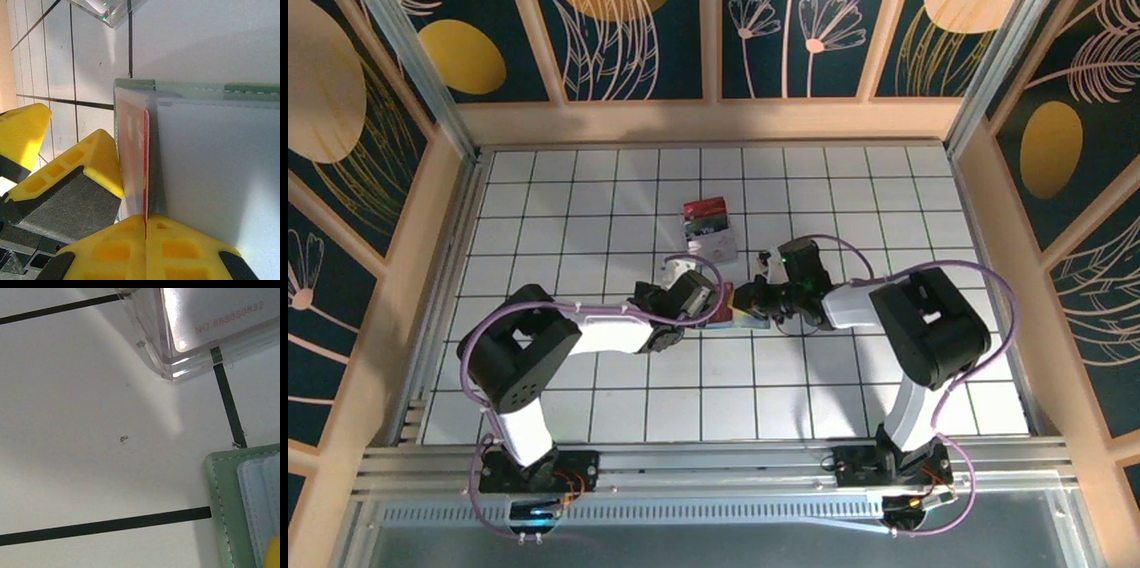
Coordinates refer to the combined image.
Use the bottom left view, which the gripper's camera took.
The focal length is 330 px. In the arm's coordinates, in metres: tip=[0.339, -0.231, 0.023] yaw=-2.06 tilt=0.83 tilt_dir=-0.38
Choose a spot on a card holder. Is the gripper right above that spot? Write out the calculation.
Card holder: at (230, 541)
Spot straight below the gripper: (110, 554)
Gap right in the image ≈ 0.040 m
Gap up in the image ≈ 0.003 m
Image right, in the arm's axes = (cos(yaw), sin(yaw)) = (cos(-2.06), sin(-2.06)) = (-0.470, -0.883)
Image up, in the arm's axes = (-sin(yaw), cos(yaw)) = (0.883, -0.470)
Move = gap right × image right + gap up × image up = 0.040 × (-0.470, -0.883) + 0.003 × (0.883, -0.470) = (-0.016, -0.037) m
Target = tip + move = (0.339, -0.231) + (-0.016, -0.037) = (0.323, -0.268) m
Length of the move = √((-0.016)² + (-0.037)²) = 0.040 m
Lined up (within 0.02 m)? 0.040 ≥ 0.02, so no
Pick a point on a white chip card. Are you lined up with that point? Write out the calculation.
White chip card: at (233, 293)
Spot straight below the gripper: (110, 554)
Gap right in the image ≈ 0.047 m
Gap up in the image ≈ 0.086 m
Image right, in the arm's axes = (cos(yaw), sin(yaw)) = (cos(-2.06), sin(-2.06)) = (-0.470, -0.883)
Image up, in the arm's axes = (-sin(yaw), cos(yaw)) = (0.883, -0.470)
Move = gap right × image right + gap up × image up = 0.047 × (-0.470, -0.883) + 0.086 × (0.883, -0.470) = (0.054, -0.082) m
Target = tip + move = (0.339, -0.231) + (0.054, -0.082) = (0.393, -0.313) m
Length of the move = √(0.054² + (-0.082)²) = 0.098 m
Lined up (within 0.02 m)? 0.098 ≥ 0.02, so no
